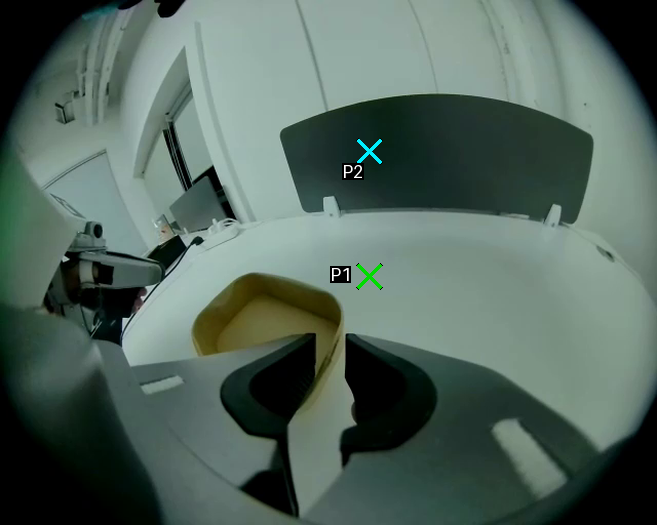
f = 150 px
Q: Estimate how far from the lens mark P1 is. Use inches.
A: roughly 8.5 inches
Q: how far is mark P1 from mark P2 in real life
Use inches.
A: roughly 10.5 inches
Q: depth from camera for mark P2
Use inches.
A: roughly 11.2 inches
